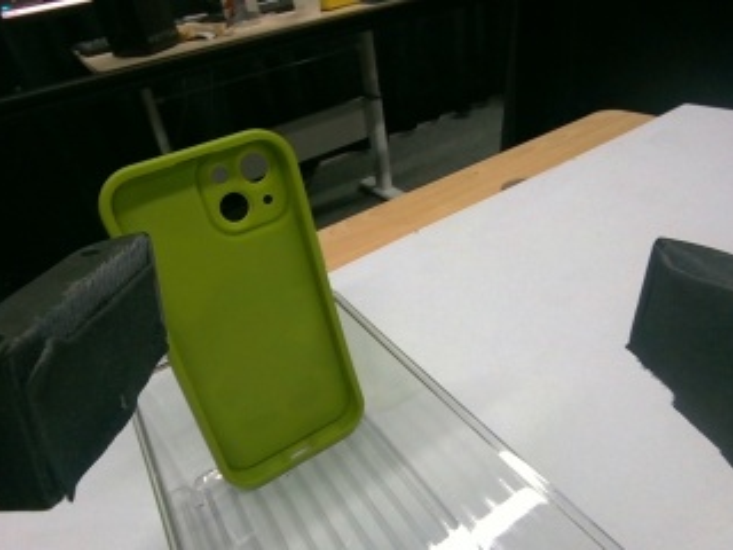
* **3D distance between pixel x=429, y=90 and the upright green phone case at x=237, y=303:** 93 inches.
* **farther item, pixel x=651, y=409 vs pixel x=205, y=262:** Pixel x=651, y=409.
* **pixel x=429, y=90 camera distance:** 94 inches.
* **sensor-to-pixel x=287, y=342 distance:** 9 inches.
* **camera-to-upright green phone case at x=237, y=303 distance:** 8 inches.
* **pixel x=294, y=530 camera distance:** 8 inches.
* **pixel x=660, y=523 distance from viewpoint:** 8 inches.
